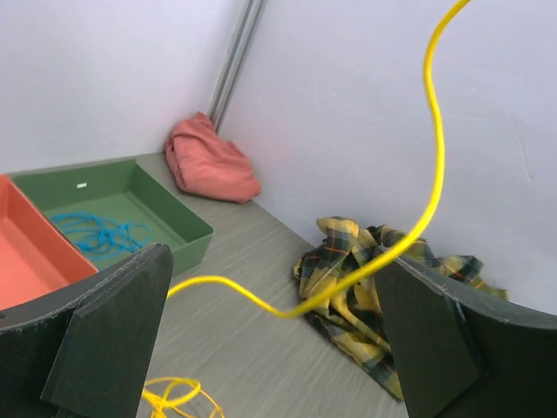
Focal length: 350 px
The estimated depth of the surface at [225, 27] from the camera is 28 in.
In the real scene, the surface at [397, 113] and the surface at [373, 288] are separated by 12 in, point to point.
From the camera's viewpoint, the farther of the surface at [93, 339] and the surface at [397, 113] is the surface at [397, 113].
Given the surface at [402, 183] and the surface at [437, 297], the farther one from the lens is the surface at [402, 183].
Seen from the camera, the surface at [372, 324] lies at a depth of 20 in.
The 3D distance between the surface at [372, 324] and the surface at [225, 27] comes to 24 in.
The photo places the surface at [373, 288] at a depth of 20 in.
